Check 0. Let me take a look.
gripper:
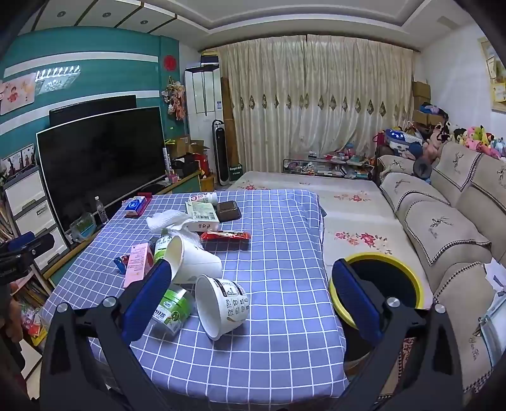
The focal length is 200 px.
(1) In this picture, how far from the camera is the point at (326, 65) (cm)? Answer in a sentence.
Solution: Along the camera's viewing axis, the point at (326, 65) is 205.7 cm out.
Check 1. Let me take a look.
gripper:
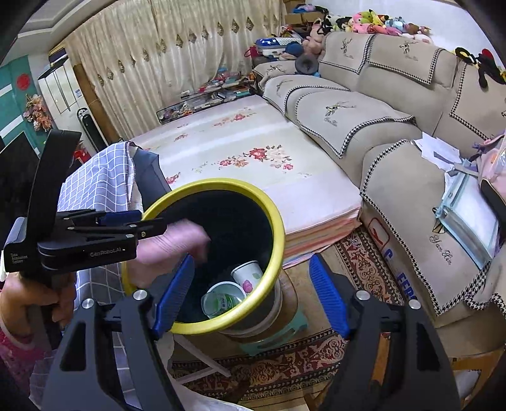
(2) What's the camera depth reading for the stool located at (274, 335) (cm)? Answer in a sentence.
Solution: The camera sees the stool located at (274, 335) at a depth of 42.6 cm.
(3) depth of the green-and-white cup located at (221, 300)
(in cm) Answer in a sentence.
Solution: The scene depth at the green-and-white cup located at (221, 300) is 35.0 cm.
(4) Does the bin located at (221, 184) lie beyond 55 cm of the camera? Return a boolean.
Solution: False
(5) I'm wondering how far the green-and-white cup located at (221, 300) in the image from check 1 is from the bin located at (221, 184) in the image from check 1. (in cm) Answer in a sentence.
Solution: distance from the bin located at (221, 184) in the image from check 1 to the green-and-white cup located at (221, 300) in the image from check 1 is roughly 22.5 cm
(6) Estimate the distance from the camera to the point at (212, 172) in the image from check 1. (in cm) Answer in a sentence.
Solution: From the lens, the point at (212, 172) in the image from check 1 is about 113.2 cm away.
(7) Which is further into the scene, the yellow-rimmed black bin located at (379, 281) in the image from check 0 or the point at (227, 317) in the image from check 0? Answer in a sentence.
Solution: As for the yellow-rimmed black bin located at (379, 281) in the image from check 0 and the point at (227, 317) in the image from check 0, the farther away is the yellow-rimmed black bin located at (379, 281) in the image from check 0.
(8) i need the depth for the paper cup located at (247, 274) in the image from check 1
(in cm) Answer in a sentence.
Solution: The paper cup located at (247, 274) in the image from check 1 lies at roughly 35.4 cm from the camera.
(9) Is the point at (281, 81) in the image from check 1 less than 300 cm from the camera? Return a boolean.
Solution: True
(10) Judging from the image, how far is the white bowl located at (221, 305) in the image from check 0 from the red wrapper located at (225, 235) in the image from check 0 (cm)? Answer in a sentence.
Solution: The red wrapper located at (225, 235) in the image from check 0 lies at a distance from the white bowl located at (221, 305) in the image from check 0 of about 20.4 cm.
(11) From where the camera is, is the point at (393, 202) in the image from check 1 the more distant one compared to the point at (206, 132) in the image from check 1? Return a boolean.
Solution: False
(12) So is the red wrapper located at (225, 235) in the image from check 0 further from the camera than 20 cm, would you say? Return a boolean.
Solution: True
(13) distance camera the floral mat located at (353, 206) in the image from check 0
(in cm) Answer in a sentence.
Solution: The depth of the floral mat located at (353, 206) in the image from check 0 is 162.6 cm.
